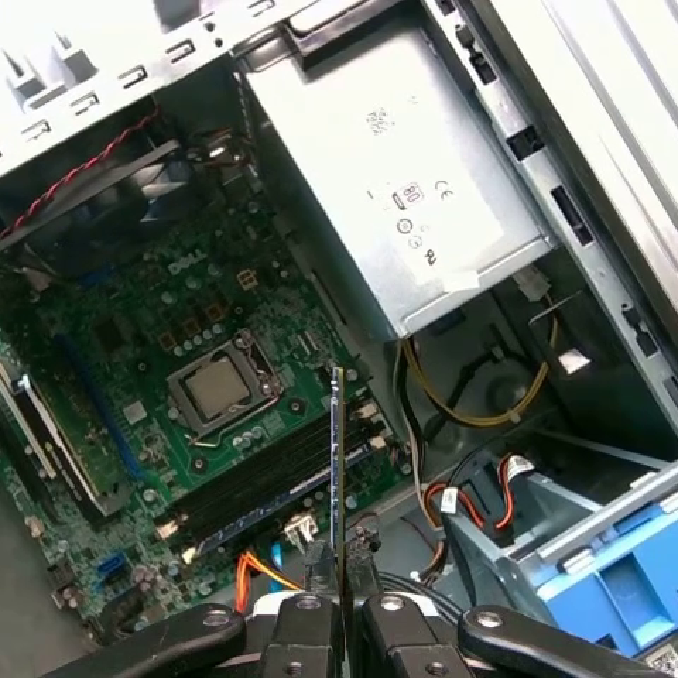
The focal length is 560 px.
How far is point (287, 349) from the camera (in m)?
0.378
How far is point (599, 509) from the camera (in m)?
0.237
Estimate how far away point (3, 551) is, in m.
0.339
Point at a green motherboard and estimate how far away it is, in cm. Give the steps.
Location: (174, 366)
Edges: (3, 481), (324, 312)
Apparent size = √((324 - 3)² + (481 - 312)²) = 363 px
Real size ≈ 24.3 cm
Distance = focal length · real size / apparent size = 560 · 24.3 / 363 = 37.5 cm
